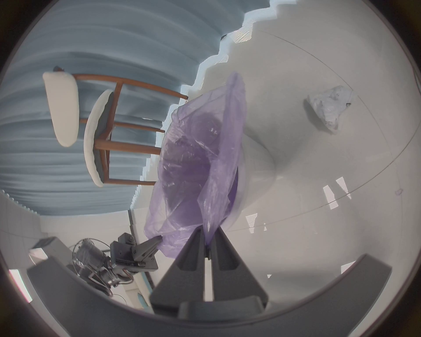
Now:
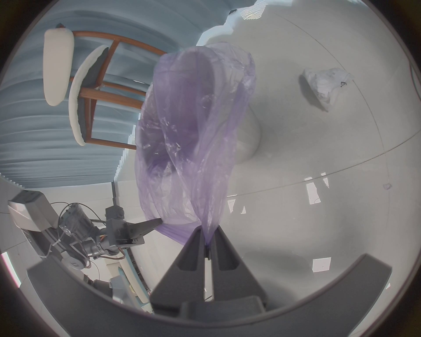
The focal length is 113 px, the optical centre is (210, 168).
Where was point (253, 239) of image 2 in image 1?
[278, 264]
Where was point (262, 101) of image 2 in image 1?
[271, 133]
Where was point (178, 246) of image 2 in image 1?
hidden
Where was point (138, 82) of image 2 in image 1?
[147, 119]
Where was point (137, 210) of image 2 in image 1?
hidden
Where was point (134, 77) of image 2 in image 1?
[142, 115]
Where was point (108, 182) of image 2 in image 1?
[124, 211]
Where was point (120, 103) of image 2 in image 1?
[136, 151]
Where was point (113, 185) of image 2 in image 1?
[130, 213]
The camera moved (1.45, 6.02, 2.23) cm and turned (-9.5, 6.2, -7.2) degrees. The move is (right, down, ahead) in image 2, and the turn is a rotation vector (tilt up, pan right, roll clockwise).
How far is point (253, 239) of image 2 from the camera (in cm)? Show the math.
Same point in image 1: (278, 264)
Lens distortion: too large to triangulate
Depth ≈ 31.2 cm
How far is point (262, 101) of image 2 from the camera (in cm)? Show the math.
Same point in image 1: (271, 133)
Lens distortion: too large to triangulate
Depth ≈ 27.8 cm
